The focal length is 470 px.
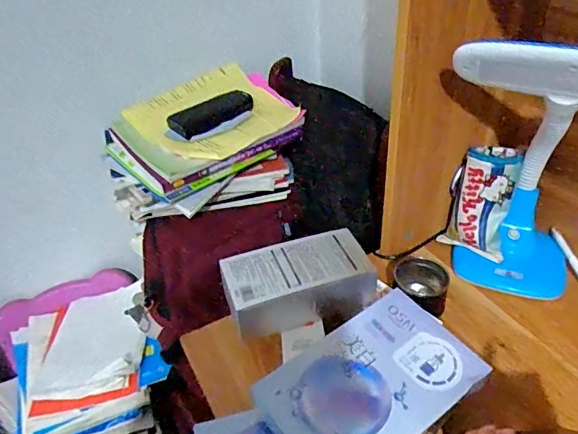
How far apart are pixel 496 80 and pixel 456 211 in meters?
0.23

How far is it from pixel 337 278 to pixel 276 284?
69 millimetres

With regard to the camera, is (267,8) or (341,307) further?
(267,8)

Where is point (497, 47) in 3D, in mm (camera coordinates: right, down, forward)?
(207, -168, 461)

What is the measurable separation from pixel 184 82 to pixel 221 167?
0.19m

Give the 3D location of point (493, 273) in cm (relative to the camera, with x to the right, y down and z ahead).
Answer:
(28.3, 7.8, 64.4)

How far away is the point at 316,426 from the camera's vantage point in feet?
1.41

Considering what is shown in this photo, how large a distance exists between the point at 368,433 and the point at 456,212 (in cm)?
36.6

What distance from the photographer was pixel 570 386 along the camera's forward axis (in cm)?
52.6

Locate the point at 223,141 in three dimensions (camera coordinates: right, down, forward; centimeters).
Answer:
(-11.6, -13.4, 84.5)

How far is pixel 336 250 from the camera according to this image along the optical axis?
55.5 cm

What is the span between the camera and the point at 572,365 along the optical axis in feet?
1.79

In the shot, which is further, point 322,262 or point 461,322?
point 461,322

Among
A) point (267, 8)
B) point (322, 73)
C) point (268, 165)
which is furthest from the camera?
point (322, 73)

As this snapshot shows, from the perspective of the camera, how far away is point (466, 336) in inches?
22.92

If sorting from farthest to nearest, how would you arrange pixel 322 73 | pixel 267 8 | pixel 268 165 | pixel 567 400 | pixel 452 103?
1. pixel 322 73
2. pixel 267 8
3. pixel 268 165
4. pixel 452 103
5. pixel 567 400

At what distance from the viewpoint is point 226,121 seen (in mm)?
877

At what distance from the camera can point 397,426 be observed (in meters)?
0.42

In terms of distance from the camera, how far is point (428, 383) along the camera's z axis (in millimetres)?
452

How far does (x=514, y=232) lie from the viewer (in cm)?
66.4

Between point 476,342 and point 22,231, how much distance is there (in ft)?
3.02

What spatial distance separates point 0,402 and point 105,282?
323 millimetres
